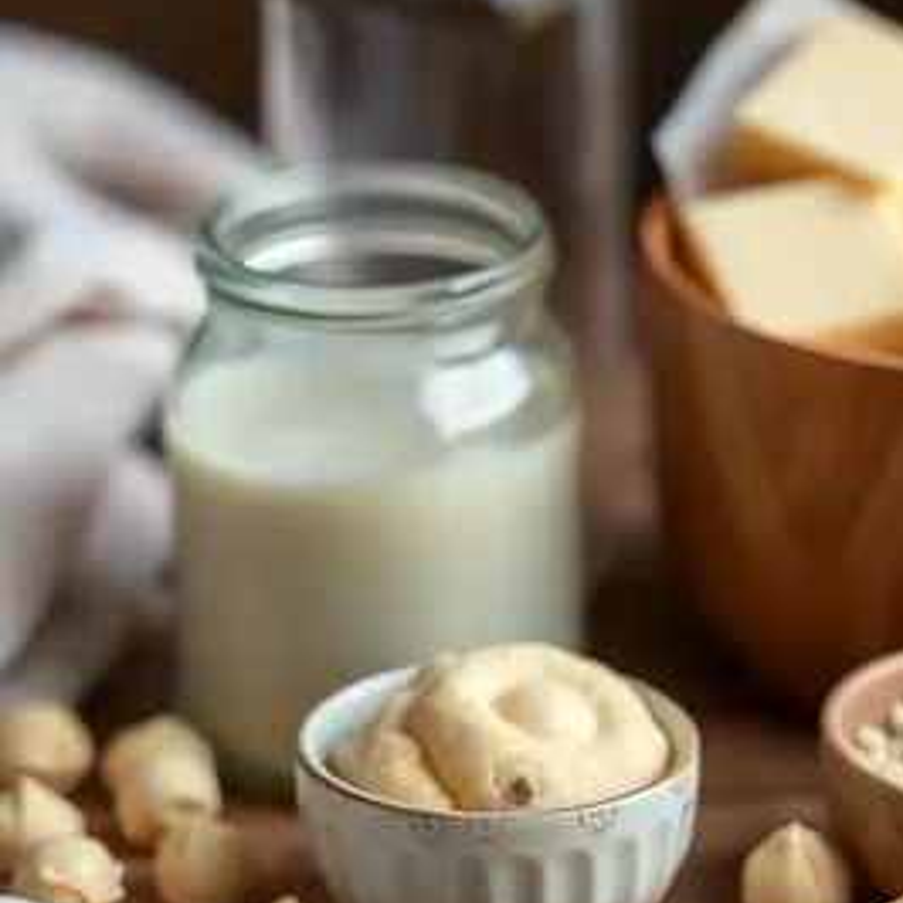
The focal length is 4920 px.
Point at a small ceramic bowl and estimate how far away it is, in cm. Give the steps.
Position in the image: (487, 850)
Endpoints: (310, 840), (687, 850)
Apparent size = sqrt((687 - 310)^2 + (850 - 840)^2) = 377 px
Real size: about 7.1 cm
Distance from the camera = focal length * real size / apparent size = 4920 * 7.1 / 377 = 92.7 cm
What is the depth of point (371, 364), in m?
1.005
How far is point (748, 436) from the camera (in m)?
1.020
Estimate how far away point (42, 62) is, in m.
1.214
